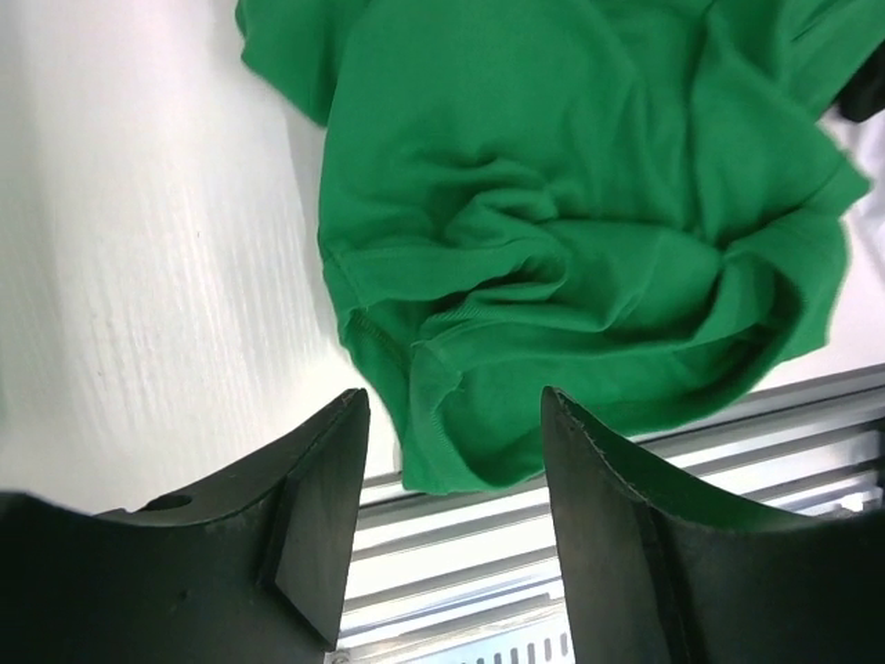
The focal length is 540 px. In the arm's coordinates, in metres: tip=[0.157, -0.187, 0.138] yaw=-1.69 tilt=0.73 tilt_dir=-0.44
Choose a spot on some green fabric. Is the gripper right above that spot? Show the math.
Green fabric: pixel (585, 197)
Going straight down, the gripper lands at: (389, 330)
Error right in the picture ≈ 0.100 m
Error up in the picture ≈ 0.063 m
Picture right, in the arm's axes = (cos(yaw), sin(yaw)) = (cos(-1.69), sin(-1.69)) = (-0.119, -0.993)
Picture up, in the arm's axes = (-sin(yaw), cos(yaw)) = (0.993, -0.119)
Move = error right × picture right + error up × picture up = 0.100 × (-0.119, -0.993) + 0.063 × (0.993, -0.119) = (0.051, -0.107) m
Target = tip + move = (0.157, -0.187) + (0.051, -0.107) = (0.208, -0.294) m
Distance to move = √(0.051² + (-0.107)²) = 0.119 m
Lined up (within 0.02 m)? 0.119 ≥ 0.02, so no
